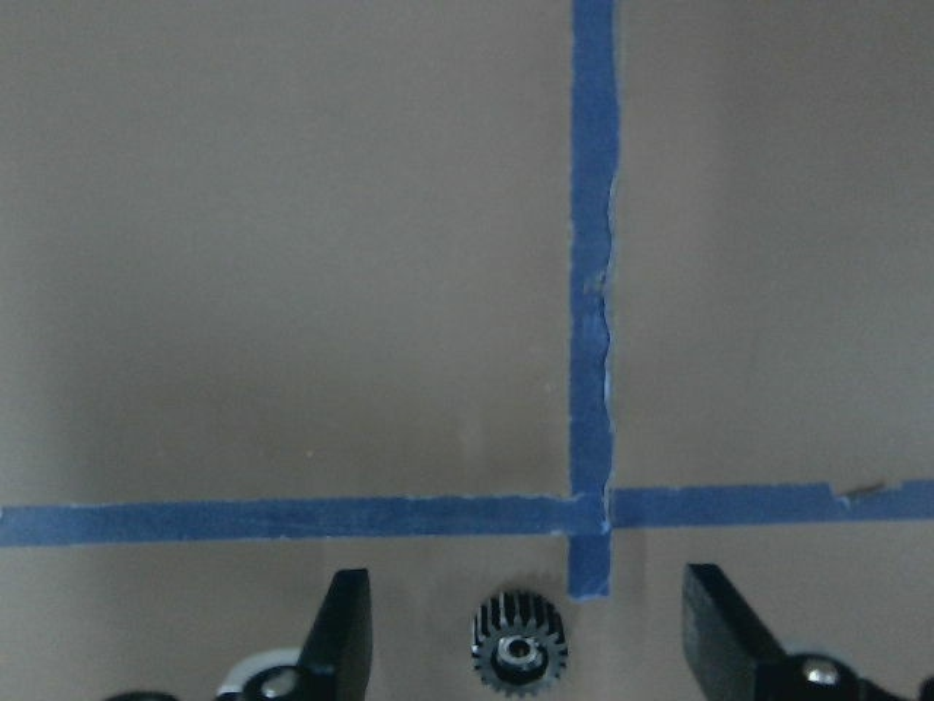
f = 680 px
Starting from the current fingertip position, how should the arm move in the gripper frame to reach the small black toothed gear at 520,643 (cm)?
0.1 cm to the left, 1.2 cm down and 0.0 cm forward, relative to the hand.
